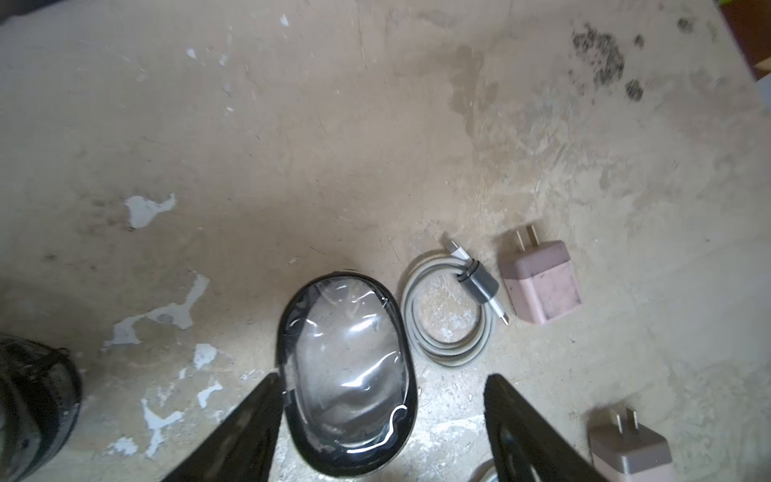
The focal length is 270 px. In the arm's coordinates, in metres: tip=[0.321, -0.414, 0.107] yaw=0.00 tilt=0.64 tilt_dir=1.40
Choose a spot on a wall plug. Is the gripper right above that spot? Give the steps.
Wall plug: at (540, 281)
Going straight down, the gripper lands at: (365, 339)
Offset right in the picture ≈ 0.116 m
Offset up in the picture ≈ 0.036 m
Picture right, in the arm's axes = (cos(yaw), sin(yaw)) = (cos(0.00), sin(0.00)) = (1.000, 0.000)
Picture up, in the arm's axes = (-sin(yaw), cos(yaw)) = (0.000, 1.000)
Move = offset right × picture right + offset up × picture up = 0.116 × (1.000, 0.000) + 0.036 × (0.000, 1.000) = (0.116, 0.036) m
Target = tip + move = (0.321, -0.414) + (0.116, 0.036) = (0.437, -0.378) m
Distance to move = √(0.116² + 0.036²) = 0.121 m
Lined up (within 0.02 m)? 0.121 ≥ 0.02, so no
